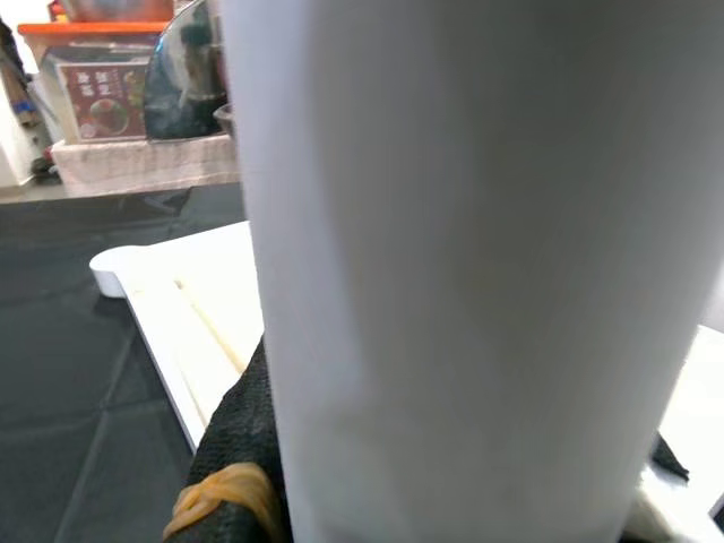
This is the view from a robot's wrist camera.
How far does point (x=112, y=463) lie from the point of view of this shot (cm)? 28.7 centimeters.
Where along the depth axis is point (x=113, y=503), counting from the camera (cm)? 26.2 centimeters.
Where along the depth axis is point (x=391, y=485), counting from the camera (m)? 0.058 meters.
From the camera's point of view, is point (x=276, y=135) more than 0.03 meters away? Yep.
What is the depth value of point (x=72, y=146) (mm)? 1146 millimeters.
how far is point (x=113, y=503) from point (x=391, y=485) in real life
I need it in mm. 273 millimeters.
